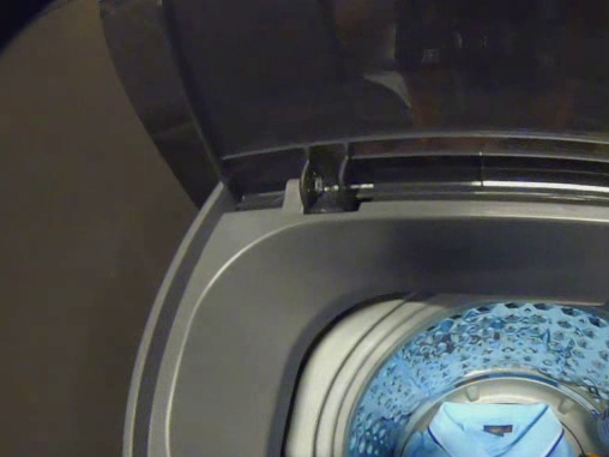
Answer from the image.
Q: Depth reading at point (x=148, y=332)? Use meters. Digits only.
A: 0.167
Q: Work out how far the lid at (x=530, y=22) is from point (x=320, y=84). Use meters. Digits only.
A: 0.087
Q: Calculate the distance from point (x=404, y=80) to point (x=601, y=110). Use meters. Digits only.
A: 0.081
